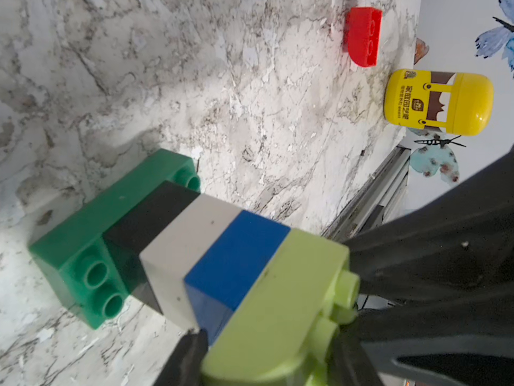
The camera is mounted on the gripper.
1. Determine the lateral and vertical displacement of the end effector required to align it with the lime brick @ (277, 318) in the gripper frame.
0.4 cm right and 1.5 cm up
